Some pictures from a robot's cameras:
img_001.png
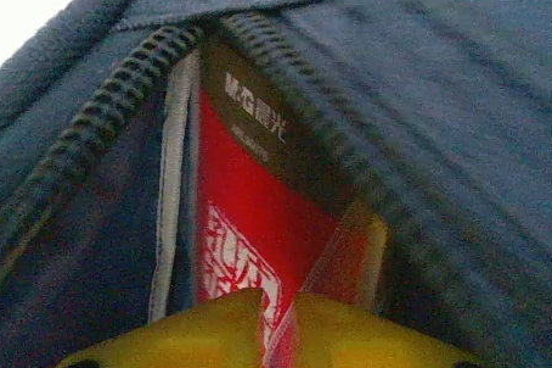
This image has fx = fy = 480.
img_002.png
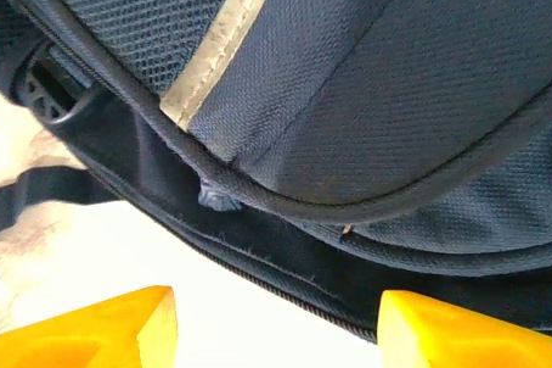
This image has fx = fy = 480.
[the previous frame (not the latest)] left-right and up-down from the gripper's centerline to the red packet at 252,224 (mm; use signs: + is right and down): [-6, -4]
